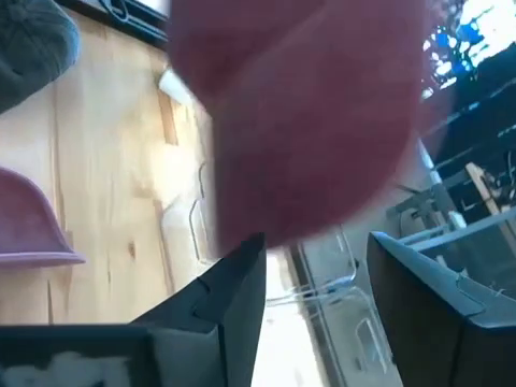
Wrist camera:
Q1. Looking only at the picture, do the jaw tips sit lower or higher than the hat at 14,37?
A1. lower

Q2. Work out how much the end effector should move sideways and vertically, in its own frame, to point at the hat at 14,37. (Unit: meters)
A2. 0.287 meters left and 0.080 meters up

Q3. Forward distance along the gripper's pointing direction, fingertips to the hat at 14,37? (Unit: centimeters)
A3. 28.2 centimeters

